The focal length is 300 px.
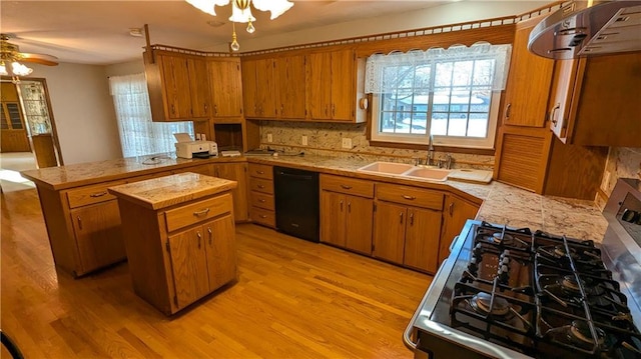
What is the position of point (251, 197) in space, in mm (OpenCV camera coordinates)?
(-843, 222, 3648)

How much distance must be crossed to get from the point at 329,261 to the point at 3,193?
6.05m

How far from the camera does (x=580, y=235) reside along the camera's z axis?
1.37 meters

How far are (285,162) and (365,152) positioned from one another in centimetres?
89

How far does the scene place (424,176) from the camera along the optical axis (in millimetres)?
2834

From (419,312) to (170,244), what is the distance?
1.69 metres

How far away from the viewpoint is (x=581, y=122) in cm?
137

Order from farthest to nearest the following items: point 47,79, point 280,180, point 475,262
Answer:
1. point 47,79
2. point 280,180
3. point 475,262

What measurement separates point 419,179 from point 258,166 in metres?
1.85

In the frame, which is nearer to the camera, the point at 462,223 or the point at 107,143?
the point at 462,223

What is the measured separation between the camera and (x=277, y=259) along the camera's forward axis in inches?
114

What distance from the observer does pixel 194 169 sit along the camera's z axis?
3.31 m

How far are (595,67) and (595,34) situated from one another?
0.60 m

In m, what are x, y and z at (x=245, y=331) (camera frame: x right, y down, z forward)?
(-0.49, 1.01, 1.96)

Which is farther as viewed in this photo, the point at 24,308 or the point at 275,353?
the point at 24,308

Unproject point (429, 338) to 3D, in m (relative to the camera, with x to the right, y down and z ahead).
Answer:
(0.28, 0.42, 0.78)

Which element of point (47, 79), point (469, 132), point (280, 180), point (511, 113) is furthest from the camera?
point (47, 79)

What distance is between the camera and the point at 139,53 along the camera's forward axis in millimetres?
4895

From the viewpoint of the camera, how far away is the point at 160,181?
2271 mm

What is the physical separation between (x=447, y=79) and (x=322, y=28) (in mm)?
1510

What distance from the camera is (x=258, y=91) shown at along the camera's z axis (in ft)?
11.9

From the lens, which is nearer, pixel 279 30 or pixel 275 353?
pixel 275 353

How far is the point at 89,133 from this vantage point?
20.5 ft
